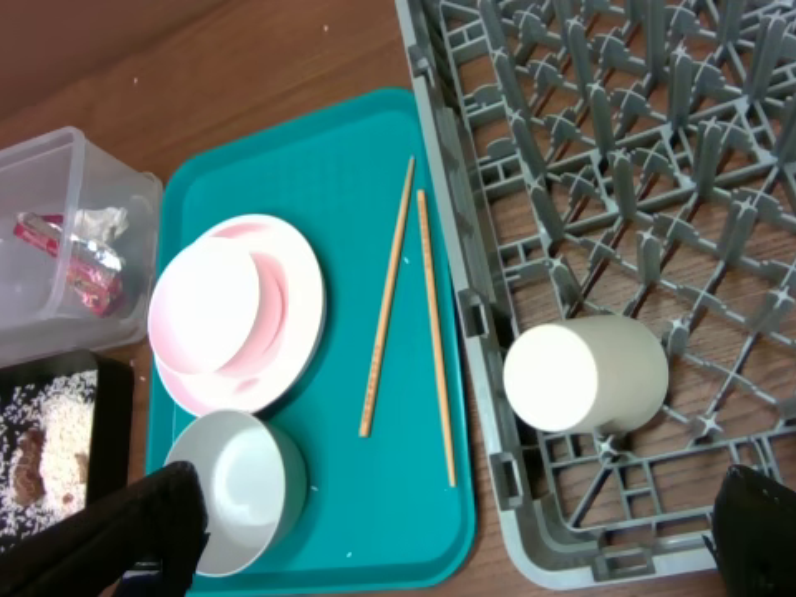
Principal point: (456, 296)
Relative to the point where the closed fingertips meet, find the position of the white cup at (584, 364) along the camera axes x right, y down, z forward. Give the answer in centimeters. (6.5, -0.1, 17.6)
